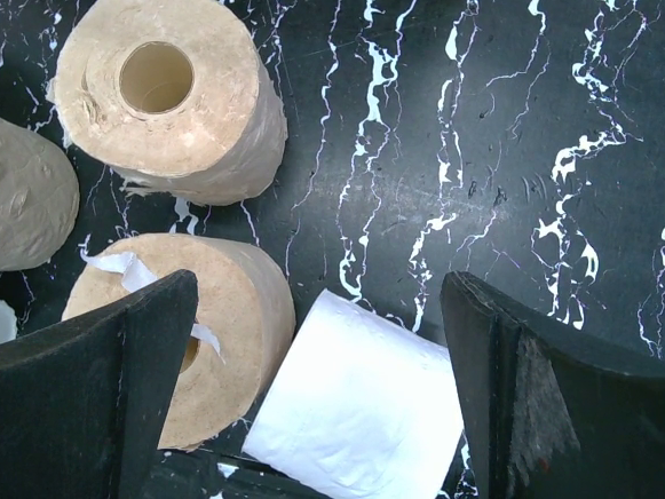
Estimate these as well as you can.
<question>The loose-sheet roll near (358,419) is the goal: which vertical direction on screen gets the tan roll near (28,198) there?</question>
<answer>Down.</answer>
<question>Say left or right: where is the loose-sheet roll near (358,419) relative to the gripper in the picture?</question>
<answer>Right.</answer>
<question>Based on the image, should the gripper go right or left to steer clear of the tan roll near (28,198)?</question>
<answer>Right.</answer>
